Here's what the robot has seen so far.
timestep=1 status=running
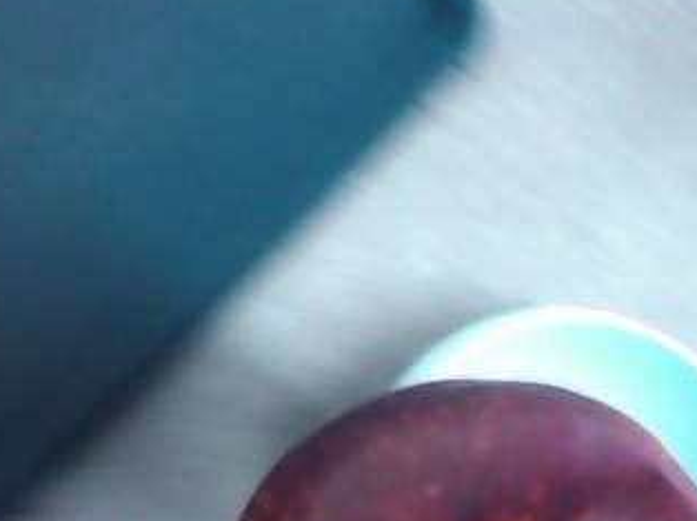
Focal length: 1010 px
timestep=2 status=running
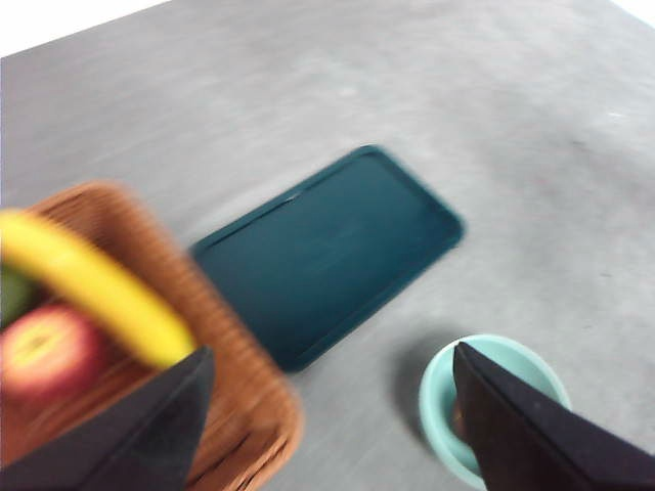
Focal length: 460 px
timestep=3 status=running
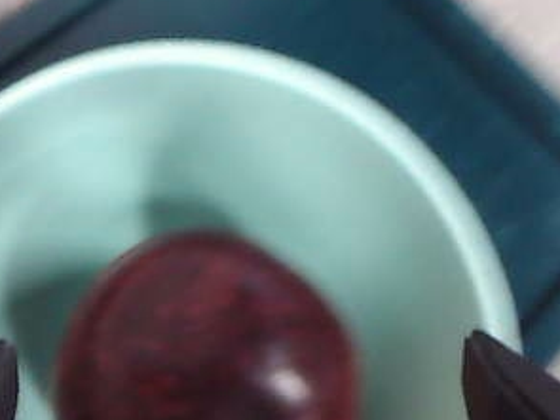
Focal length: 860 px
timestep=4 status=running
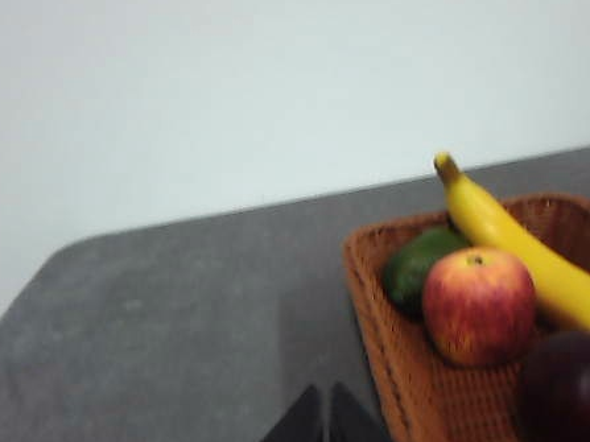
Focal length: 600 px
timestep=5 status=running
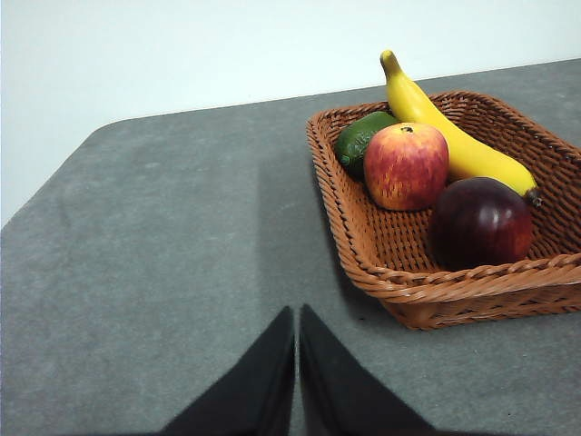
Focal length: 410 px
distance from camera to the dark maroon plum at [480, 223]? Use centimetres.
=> About 25.6 cm
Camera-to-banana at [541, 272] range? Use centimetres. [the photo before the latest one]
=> About 38.2 cm
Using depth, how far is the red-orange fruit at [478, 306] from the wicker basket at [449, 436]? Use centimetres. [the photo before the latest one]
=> About 7.4 cm
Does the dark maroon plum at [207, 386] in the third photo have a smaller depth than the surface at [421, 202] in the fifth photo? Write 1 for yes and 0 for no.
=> 1
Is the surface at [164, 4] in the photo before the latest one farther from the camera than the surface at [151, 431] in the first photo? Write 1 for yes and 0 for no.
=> 1
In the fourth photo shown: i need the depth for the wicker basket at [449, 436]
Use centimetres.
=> About 31.8 cm
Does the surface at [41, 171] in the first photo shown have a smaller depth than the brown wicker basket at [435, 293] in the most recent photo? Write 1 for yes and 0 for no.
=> 0
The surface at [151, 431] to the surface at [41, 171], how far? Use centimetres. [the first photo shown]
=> About 9.4 cm
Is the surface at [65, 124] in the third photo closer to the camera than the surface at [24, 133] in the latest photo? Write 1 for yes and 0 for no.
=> 1
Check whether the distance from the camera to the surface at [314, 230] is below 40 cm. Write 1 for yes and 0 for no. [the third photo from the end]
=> 1
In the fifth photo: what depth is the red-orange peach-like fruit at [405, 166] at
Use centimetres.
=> About 32.0 cm
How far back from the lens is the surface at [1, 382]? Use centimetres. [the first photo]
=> About 31.4 cm
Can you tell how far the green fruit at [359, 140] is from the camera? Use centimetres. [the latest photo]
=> About 38.3 cm
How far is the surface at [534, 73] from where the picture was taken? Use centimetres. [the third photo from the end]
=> About 25.6 cm
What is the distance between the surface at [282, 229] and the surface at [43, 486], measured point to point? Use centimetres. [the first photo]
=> About 11.0 cm
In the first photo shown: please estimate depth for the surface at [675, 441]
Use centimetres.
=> About 30.1 cm
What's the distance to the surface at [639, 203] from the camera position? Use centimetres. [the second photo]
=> About 58.1 cm
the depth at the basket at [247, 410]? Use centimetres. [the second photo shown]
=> About 37.1 cm
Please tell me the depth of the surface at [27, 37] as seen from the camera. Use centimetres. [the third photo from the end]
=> About 22.5 cm
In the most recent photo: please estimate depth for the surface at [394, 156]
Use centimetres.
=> About 32.2 cm
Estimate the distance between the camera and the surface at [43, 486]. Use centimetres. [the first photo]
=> About 30.5 cm
